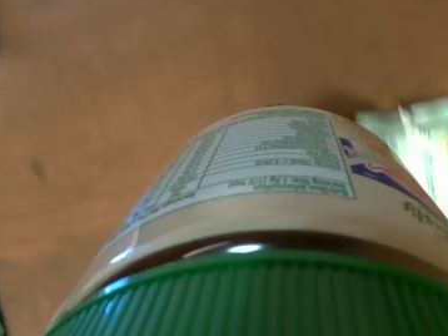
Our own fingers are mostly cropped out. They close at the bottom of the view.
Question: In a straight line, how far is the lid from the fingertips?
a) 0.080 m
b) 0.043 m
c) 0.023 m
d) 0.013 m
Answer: b)

